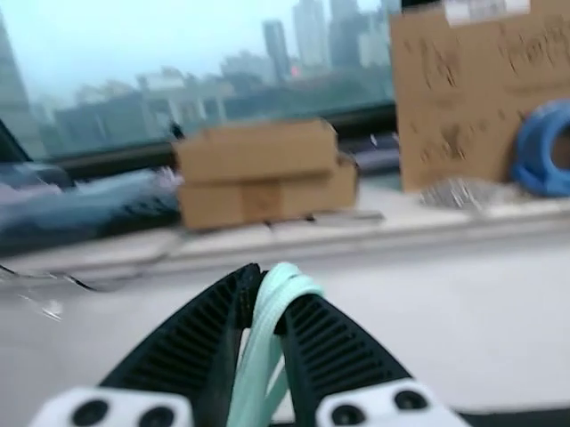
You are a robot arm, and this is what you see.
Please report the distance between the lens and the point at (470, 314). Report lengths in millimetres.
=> 490 mm.
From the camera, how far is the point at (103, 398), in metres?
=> 0.075 m.
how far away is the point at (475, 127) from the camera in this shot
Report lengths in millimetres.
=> 480 mm.
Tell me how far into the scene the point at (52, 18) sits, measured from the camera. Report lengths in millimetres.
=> 705 mm.
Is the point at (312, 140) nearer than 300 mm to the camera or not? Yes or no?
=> No.
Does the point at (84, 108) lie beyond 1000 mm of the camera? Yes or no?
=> No.
